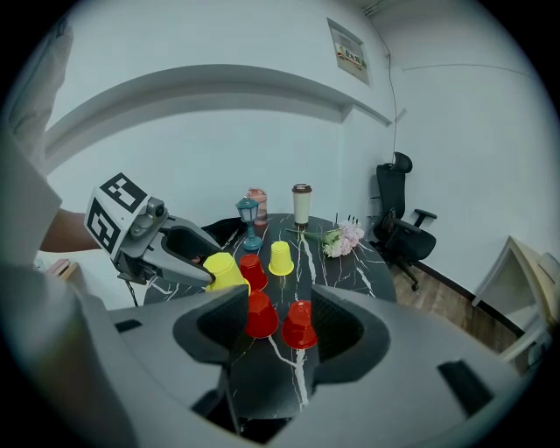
I want the one farther from the camera, the lidded paper coffee cup at [301, 204] or the teal lantern at [248, 215].
(A) the lidded paper coffee cup
(B) the teal lantern
Answer: (A) the lidded paper coffee cup
Give the depth of the spot at pixel [199, 216] relative to the camera.
(A) 66.5 cm
(B) 98.9 cm
Answer: (A) 66.5 cm
Compute the norm of the vector from the office chair at [402, 228] to the lidded paper coffee cup at [301, 204].
(A) 89.5 cm
(B) 230.5 cm
(C) 143.6 cm
Answer: (A) 89.5 cm
Now determine: the office chair at [402, 228] or the yellow cup at [281, 258], which is farther from the camera?
(A) the yellow cup
(B) the office chair
Answer: (B) the office chair
Tell me the distance from the viewpoint to the spot at pixel [213, 261].
(A) 9.5 cm
(B) 36.1 cm
(C) 18.5 cm
Answer: (C) 18.5 cm
Depth of the spot at pixel [355, 236] from the viewer?
(A) 26.6 cm
(B) 42.2 cm
Answer: (B) 42.2 cm
distance camera the spot at pixel [381, 190]
(A) 45.0 cm
(B) 94.5 cm
Answer: (B) 94.5 cm
